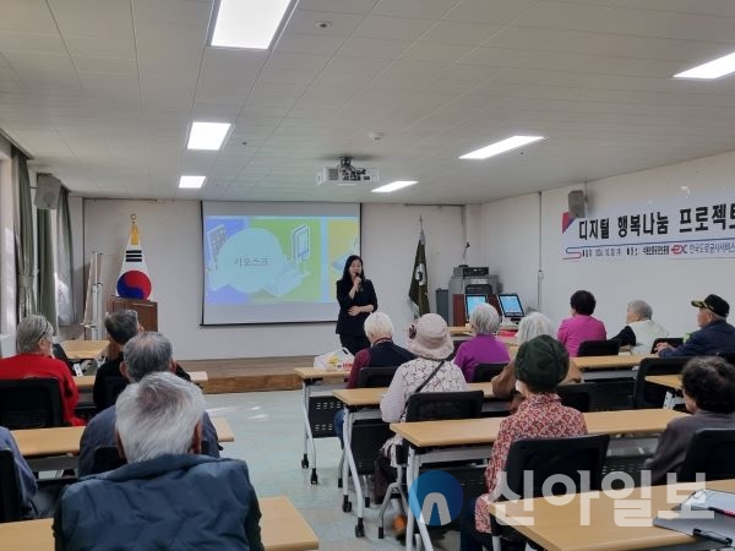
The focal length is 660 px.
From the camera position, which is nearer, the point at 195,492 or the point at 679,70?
the point at 195,492

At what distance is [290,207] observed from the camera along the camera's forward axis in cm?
1083

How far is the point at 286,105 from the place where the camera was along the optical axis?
474 cm

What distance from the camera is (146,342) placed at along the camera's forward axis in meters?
2.67

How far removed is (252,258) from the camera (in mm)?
10703

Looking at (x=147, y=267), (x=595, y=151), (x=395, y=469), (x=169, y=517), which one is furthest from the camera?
(x=147, y=267)

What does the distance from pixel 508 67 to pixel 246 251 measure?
24.2ft

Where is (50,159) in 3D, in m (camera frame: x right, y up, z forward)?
(-3.30, 1.21, 6.88)

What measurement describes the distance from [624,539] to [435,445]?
1.12 meters

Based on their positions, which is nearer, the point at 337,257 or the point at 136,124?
the point at 136,124

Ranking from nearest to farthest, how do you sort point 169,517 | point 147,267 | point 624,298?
point 169,517, point 624,298, point 147,267

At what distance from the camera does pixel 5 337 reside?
6125 mm

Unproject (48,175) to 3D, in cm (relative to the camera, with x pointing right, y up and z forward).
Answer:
(-371, 116, 769)

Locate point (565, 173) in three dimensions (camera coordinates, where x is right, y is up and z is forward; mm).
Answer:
(2384, 1232, 7961)

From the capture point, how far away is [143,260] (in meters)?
10.3

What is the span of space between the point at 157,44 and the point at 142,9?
45cm

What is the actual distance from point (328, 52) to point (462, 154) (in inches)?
132

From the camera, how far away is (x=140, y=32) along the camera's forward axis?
328 centimetres

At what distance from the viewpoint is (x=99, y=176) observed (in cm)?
809

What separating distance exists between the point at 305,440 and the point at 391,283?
6.72m

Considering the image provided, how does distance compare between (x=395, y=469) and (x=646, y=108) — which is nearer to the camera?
(x=395, y=469)

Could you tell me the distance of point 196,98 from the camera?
4.50m

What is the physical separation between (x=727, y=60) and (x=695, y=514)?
118 inches
